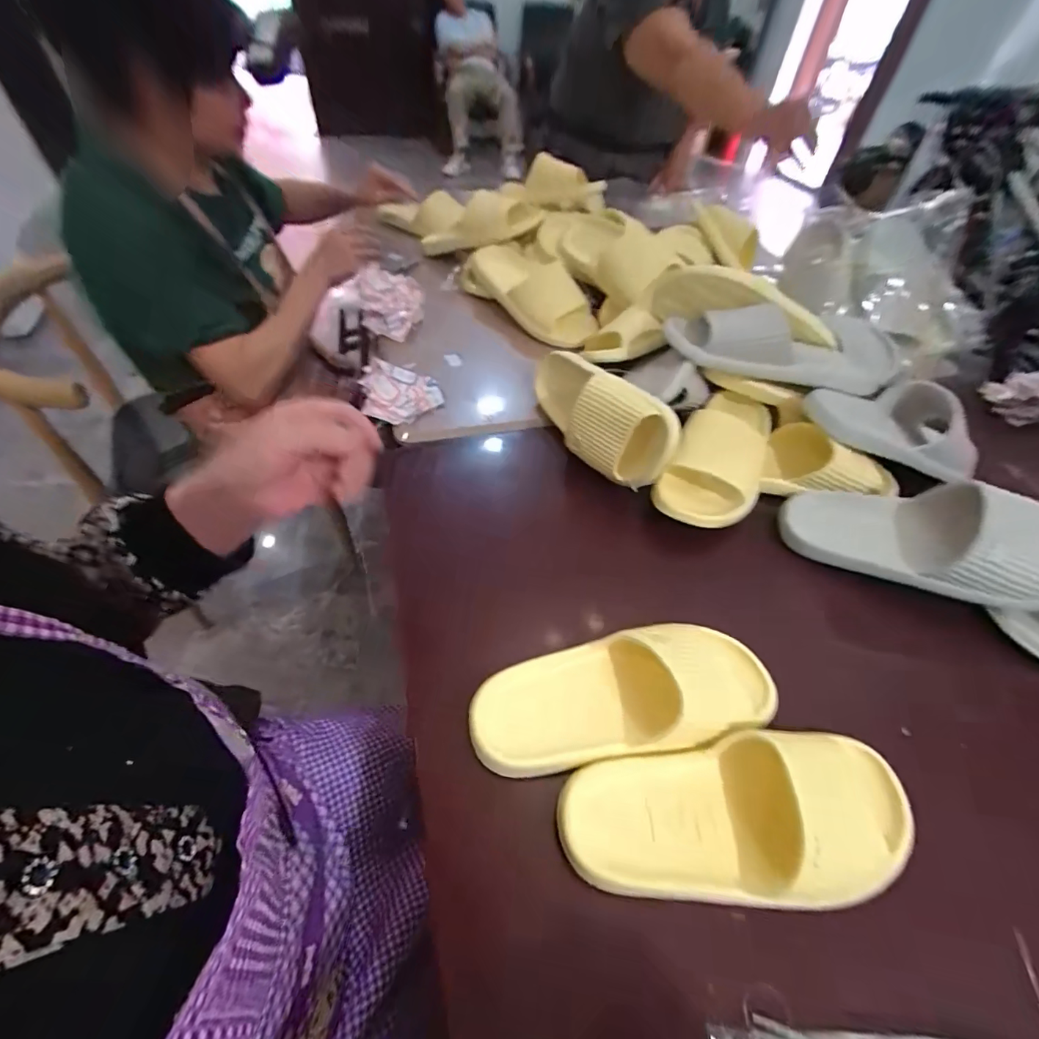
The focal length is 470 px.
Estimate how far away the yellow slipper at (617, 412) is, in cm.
57.5
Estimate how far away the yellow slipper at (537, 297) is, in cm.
80.1
